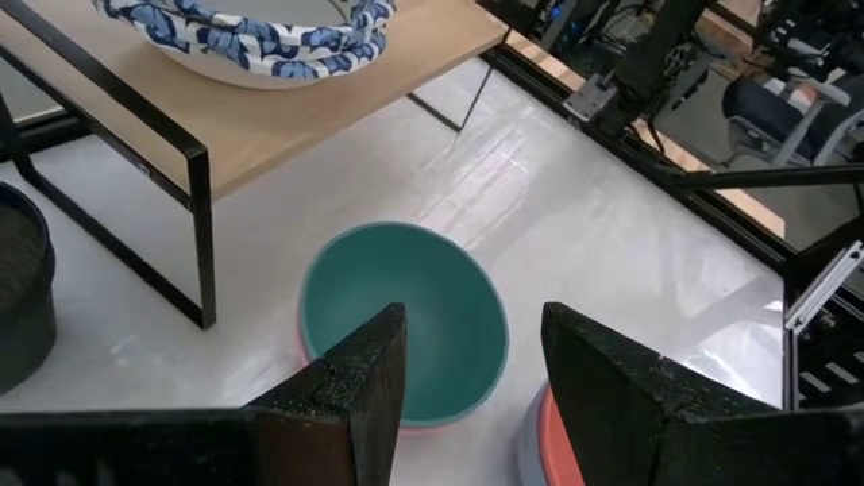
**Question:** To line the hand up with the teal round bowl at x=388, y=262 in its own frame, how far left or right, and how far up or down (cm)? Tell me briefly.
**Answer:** You'd move 4.8 centimeters to the left and 7.1 centimeters down.

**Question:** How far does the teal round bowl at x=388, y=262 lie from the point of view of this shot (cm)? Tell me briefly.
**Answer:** Looks like 33.9 centimeters.

